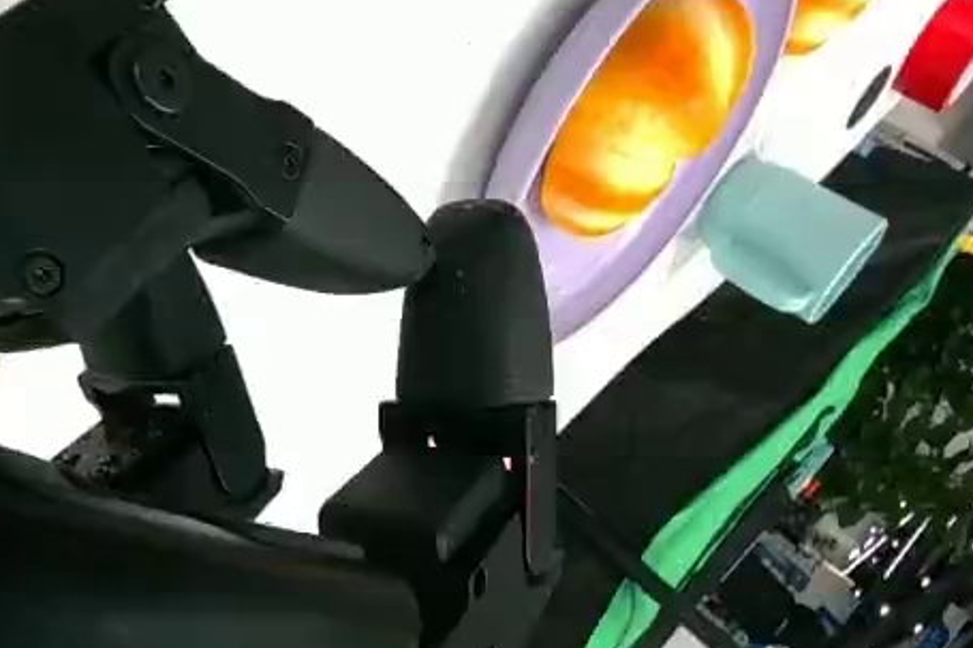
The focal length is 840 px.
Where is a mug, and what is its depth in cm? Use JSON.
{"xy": [785, 238], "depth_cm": 51.2}
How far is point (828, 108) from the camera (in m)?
0.627
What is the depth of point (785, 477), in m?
1.366
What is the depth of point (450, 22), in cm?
23.8
